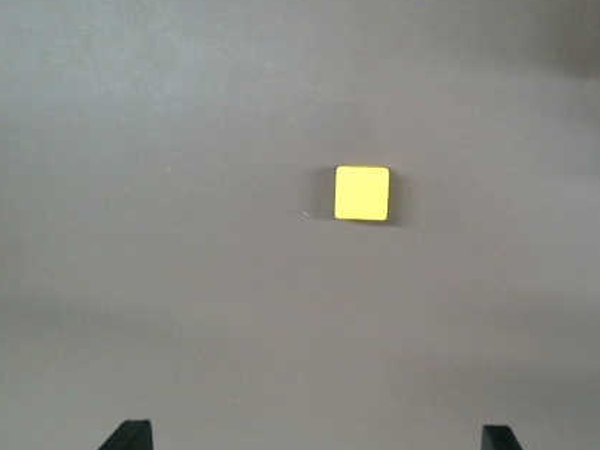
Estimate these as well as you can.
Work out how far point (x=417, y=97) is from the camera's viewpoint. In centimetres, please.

Approximately 55.6 cm.

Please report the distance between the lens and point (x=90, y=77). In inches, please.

It's 23.6 in away.

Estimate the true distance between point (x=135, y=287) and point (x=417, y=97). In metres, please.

Just about 0.359 m.

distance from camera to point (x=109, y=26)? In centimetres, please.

It's 59.0 cm away.

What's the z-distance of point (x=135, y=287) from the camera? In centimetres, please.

Somewhere near 62.3 cm.

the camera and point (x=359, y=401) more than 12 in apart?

Yes

